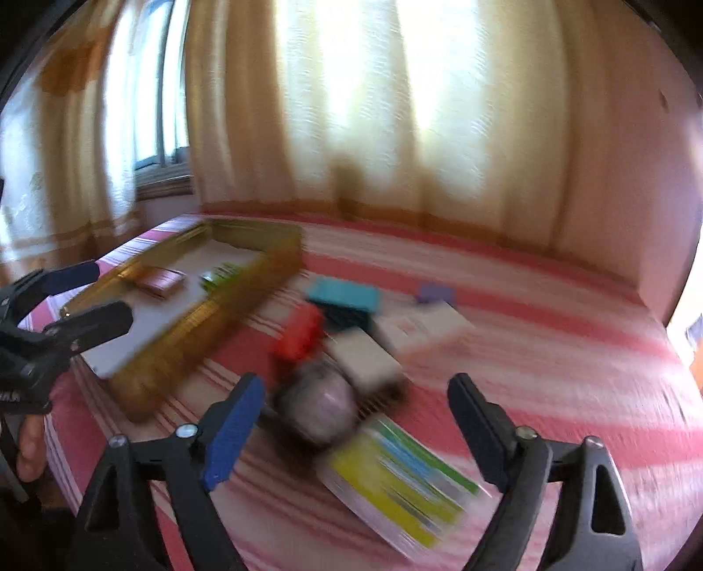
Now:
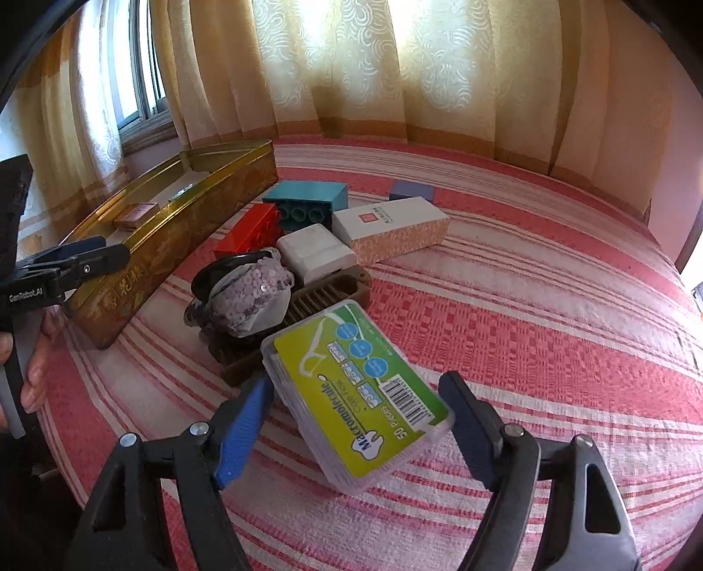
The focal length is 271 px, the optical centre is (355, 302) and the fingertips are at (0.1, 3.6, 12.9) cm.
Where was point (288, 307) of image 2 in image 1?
[350, 416]
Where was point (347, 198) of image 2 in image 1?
[381, 302]
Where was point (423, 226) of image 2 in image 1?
[451, 335]
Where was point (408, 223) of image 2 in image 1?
[442, 334]
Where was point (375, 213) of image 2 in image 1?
[411, 323]
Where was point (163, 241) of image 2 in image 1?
[206, 328]
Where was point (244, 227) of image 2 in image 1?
[295, 331]
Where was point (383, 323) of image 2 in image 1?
[425, 425]
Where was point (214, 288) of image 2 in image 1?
[284, 395]
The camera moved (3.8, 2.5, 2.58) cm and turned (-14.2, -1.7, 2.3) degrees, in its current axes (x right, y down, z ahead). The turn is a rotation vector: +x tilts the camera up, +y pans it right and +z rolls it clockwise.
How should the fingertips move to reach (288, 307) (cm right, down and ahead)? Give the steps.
In image 1: (350, 416)
Lens distortion: small
Without the rotation = (350, 416) rotated by (14.2, 1.7, -2.3) degrees = (361, 343)
Parallax in x = 361 - 288 = 73 px
Pixels from centre = 361 - 355 = 6 px
Depth = (focal length * move right - pixels from centre * move ahead) / parallax = (271 * 3.8 - 6 * 2.58) / 73 = (1029.8 - 15.48) / 73 = 1014.32 / 73 = 13.9 cm
Right of the camera = (x - centre x) * depth / focal length = (288 - 355) * 13.9 / 271 = -3.4 cm
Down from the camera = (y - centre y) * depth / focal length = (307 - 302) * 13.9 / 271 = 0.3 cm
Offset = (right, down, depth) - fingertips = (-3.4, 0.3, 13.9) - (0.1, 3.6, 12.9) = (-3.5, -3.3, 1.0) cm
Between the fingers? no
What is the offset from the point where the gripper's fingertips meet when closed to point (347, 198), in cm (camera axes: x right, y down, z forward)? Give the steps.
In image 1: (381, 302)
Lens distortion: small
Without the rotation = (381, 302) rotated by (14.2, 1.7, -2.3) degrees = (389, 232)
Parallax in x = 389 - 347 = 42 px
Pixels from centre = 389 - 355 = 34 px
Depth = (focal length * move right - pixels from centre * move ahead) / parallax = (271 * 3.8 - 34 * 2.58) / 42 = (1029.8 - 87.72) / 42 = 942.08 / 42 = 22.4 cm
Right of the camera: about -0.7 cm
Down from the camera: about -9.1 cm
Offset = (right, down, depth) - fingertips = (-0.7, -9.1, 22.4) - (0.1, 3.6, 12.9) = (-0.8, -12.7, 9.5) cm
Between the fingers? no
